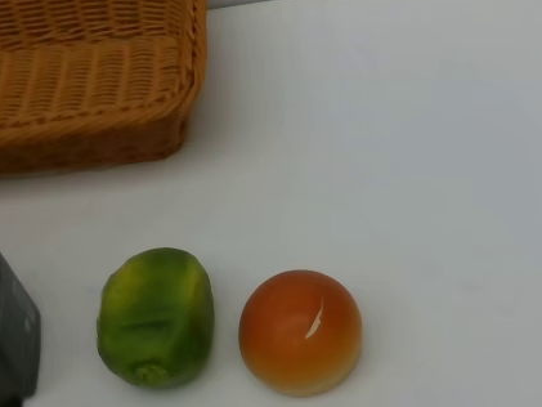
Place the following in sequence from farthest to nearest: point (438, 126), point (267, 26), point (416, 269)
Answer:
point (267, 26) → point (438, 126) → point (416, 269)

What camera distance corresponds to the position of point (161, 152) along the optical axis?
0.549 m

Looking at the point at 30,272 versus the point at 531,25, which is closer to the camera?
the point at 30,272

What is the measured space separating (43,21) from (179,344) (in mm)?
368

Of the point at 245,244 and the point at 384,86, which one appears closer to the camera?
the point at 245,244

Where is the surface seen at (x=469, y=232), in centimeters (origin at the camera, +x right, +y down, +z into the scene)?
(12.2, 1.8, 47.4)

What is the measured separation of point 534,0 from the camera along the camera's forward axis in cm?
63.1

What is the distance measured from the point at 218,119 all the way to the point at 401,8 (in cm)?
19.0

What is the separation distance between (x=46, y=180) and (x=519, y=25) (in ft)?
1.239

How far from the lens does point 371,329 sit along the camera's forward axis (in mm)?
435

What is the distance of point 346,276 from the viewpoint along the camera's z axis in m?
0.463

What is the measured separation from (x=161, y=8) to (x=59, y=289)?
272mm

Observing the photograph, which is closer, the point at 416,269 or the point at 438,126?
the point at 416,269

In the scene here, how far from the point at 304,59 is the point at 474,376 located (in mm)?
304

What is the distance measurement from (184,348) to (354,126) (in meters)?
0.232

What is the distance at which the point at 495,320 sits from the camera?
42.8 centimetres

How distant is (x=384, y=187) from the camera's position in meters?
0.510

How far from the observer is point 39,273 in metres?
0.497

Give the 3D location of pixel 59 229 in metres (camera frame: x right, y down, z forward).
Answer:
(-0.139, 0.018, 0.520)

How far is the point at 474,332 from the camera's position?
42.4 cm

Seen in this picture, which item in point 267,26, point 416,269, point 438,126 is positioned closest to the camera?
point 416,269

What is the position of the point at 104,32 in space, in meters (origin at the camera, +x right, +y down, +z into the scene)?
(-0.138, -0.141, 0.662)

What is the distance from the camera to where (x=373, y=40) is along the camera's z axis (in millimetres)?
621
